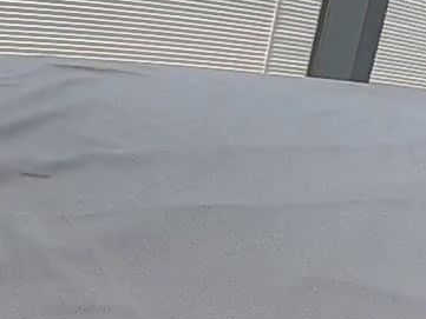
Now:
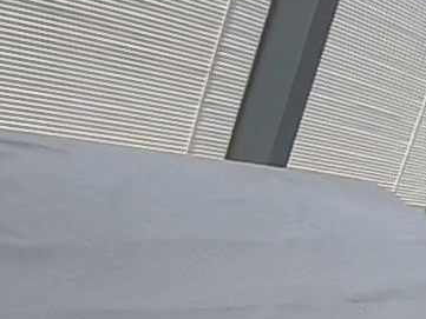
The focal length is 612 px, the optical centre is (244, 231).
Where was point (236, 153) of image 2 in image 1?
[317, 74]
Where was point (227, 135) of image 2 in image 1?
[302, 67]
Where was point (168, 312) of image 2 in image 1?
[269, 213]
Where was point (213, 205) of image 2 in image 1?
[300, 117]
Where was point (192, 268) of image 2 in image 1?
[287, 177]
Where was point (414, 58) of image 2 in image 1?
out of view
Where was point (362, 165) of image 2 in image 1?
out of view
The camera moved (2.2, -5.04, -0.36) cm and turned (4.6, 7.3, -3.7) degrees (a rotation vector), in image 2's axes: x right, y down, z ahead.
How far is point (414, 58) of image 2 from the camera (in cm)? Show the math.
Same point in image 1: out of view, so can't triangulate
Estimated depth ≈ 177.6 cm
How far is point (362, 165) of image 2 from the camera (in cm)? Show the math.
Same point in image 1: out of view, so can't triangulate
Estimated depth ≈ 183.3 cm
